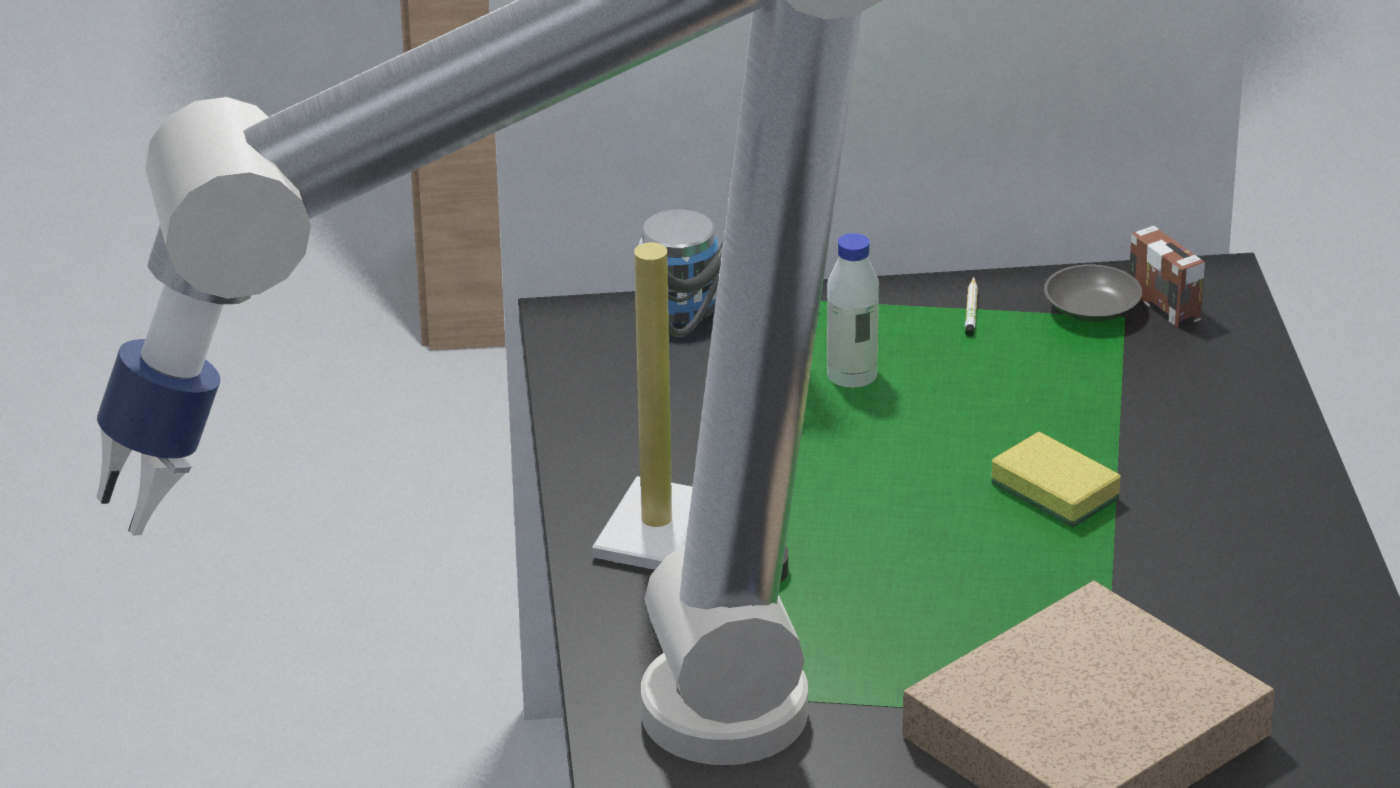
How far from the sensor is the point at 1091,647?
323.3cm

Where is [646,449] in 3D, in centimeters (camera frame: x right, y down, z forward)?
(-4.8, 5.0, 340.3)

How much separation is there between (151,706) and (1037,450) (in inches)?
49.70

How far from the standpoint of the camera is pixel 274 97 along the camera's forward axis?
5492 mm

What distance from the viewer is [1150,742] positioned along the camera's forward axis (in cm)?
312.5

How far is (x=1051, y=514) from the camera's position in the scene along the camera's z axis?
3.477 metres

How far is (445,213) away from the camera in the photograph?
4.809 meters

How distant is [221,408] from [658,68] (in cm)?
118.3

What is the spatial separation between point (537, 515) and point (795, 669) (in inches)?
39.71

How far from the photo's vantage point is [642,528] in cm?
344.6

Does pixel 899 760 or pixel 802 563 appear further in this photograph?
pixel 802 563

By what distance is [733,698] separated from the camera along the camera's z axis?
3.157m

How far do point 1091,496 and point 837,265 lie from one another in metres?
0.345

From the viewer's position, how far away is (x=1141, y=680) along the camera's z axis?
3.194 m

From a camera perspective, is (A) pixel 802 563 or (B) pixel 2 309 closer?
(A) pixel 802 563

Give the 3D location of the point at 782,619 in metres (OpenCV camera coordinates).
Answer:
(0.068, 0.187, 3.141)

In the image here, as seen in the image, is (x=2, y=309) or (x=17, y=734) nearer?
(x=17, y=734)
